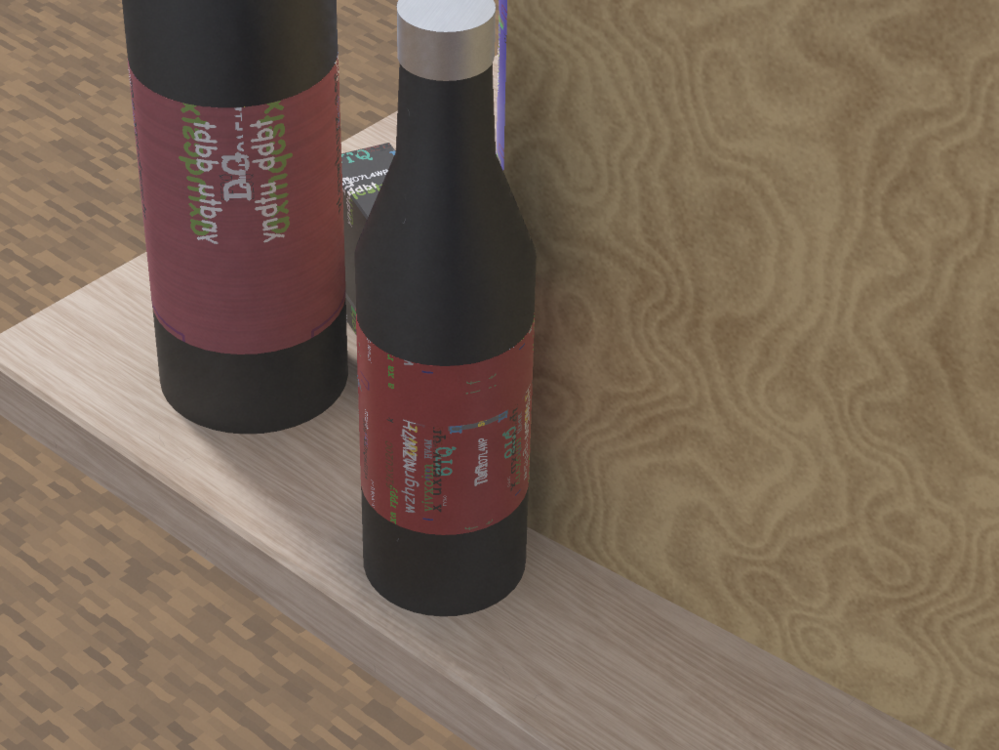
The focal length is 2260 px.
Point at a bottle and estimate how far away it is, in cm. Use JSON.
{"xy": [445, 332], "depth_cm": 72.8}
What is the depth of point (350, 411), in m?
0.897
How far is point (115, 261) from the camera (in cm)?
220.2
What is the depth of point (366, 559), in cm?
81.9
